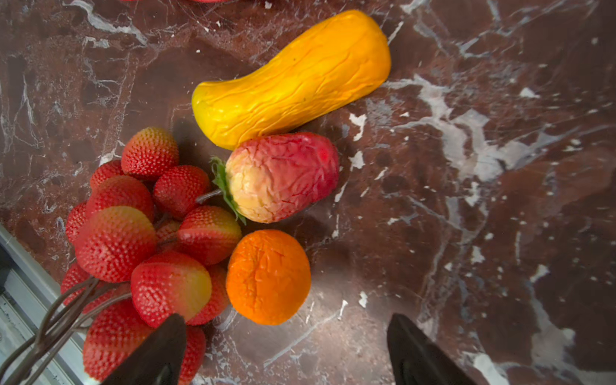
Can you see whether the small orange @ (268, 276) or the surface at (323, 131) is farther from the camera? The surface at (323, 131), it's more distant.
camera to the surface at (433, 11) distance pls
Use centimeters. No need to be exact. Maybe 16 cm.
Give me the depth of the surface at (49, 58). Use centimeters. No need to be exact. It's 23 cm away.
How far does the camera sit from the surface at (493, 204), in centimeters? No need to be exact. Somewhere near 15 cm.
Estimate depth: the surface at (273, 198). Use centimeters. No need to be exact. The camera is 13 cm from the surface at (273, 198).
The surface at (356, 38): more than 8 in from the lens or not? No
